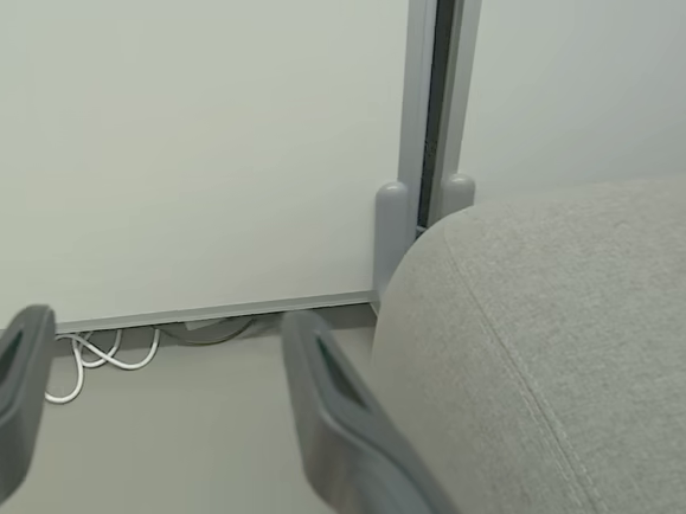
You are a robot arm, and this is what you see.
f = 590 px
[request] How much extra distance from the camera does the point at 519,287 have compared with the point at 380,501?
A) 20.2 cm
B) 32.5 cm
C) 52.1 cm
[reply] B) 32.5 cm
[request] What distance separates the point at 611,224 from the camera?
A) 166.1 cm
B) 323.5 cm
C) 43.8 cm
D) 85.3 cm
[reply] C) 43.8 cm
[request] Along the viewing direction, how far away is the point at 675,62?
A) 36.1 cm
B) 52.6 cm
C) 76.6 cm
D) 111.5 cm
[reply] C) 76.6 cm
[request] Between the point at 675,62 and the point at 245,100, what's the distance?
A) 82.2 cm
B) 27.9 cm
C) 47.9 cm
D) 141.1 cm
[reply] C) 47.9 cm
